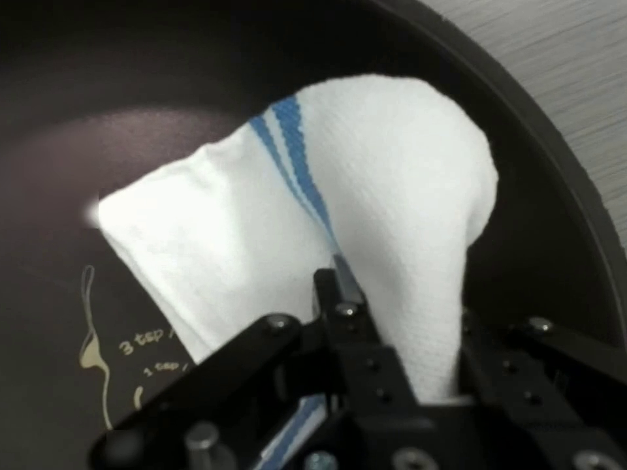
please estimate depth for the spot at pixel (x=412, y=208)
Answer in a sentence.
The spot at pixel (x=412, y=208) sits 13 centimeters from the camera.
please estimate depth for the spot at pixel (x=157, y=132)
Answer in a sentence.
The spot at pixel (x=157, y=132) sits 18 centimeters from the camera.
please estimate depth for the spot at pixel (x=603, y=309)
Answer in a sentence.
The spot at pixel (x=603, y=309) sits 16 centimeters from the camera.
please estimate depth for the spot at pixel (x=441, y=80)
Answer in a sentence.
The spot at pixel (x=441, y=80) sits 15 centimeters from the camera.
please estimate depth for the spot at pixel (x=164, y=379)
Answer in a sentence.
The spot at pixel (x=164, y=379) sits 20 centimeters from the camera.
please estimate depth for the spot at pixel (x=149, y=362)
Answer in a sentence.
The spot at pixel (x=149, y=362) sits 20 centimeters from the camera.
